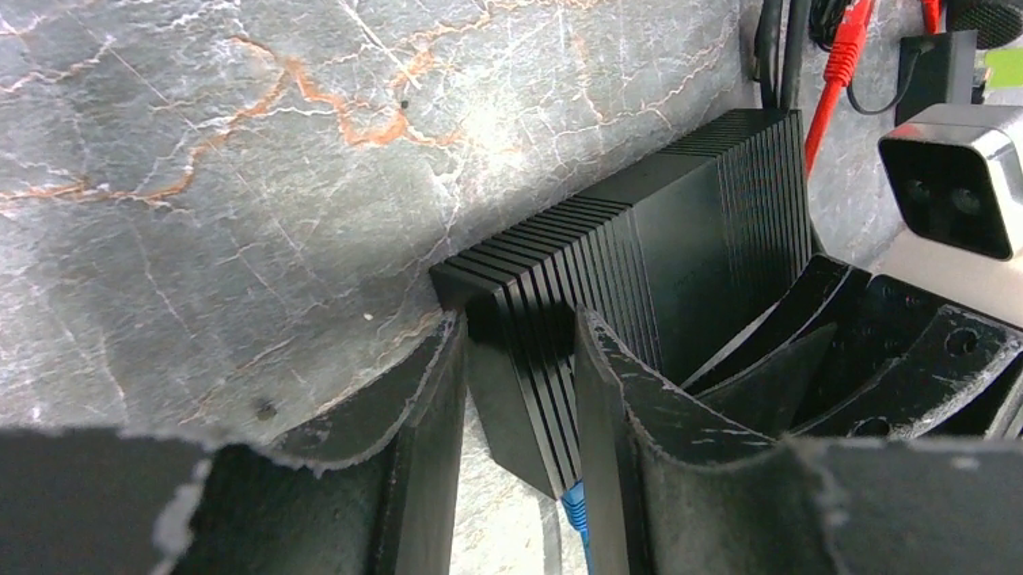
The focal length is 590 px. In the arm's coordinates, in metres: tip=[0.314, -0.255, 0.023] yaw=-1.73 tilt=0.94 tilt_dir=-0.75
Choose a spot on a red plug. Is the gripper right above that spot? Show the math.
Red plug: at (851, 33)
Going straight down, the gripper lands at: (519, 324)
Offset right in the picture: about 0.159 m
Offset up in the picture: about 0.091 m
Picture right, in the arm's axes = (cos(yaw), sin(yaw)) = (cos(-1.73), sin(-1.73)) = (-0.159, -0.987)
Picture up, in the arm's axes = (-sin(yaw), cos(yaw)) = (0.987, -0.159)
Move = offset right * picture right + offset up * picture up = 0.159 * (-0.159, -0.987) + 0.091 * (0.987, -0.159) = (0.065, -0.171) m
New position = tip + move = (0.314, -0.255) + (0.065, -0.171) = (0.379, -0.426) m
Length of the move = sqrt(0.065^2 + (-0.171)^2) = 0.183 m
Lined up (within 0.02 m)? 0.183 >= 0.02, so no
